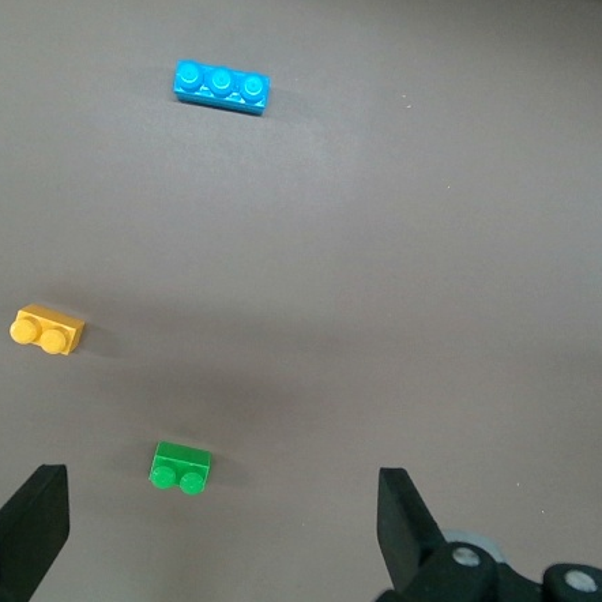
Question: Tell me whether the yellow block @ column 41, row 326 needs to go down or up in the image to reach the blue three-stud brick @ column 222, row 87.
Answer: up

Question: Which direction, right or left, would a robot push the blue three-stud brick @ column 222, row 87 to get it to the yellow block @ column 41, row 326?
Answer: left

